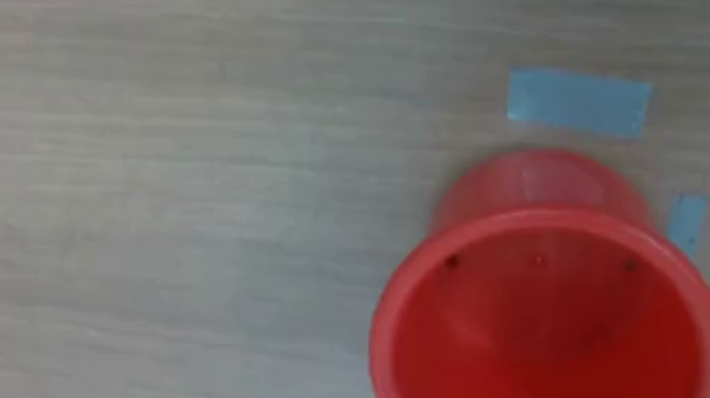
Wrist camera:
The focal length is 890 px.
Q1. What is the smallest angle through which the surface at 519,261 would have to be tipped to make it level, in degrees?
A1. 1°.

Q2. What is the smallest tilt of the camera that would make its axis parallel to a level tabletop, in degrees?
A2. 65°.

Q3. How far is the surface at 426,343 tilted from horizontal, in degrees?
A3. 86°.

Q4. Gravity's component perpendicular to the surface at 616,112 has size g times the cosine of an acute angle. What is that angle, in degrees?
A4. 1°.

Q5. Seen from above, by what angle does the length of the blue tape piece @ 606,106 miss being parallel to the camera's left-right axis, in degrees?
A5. 6°.

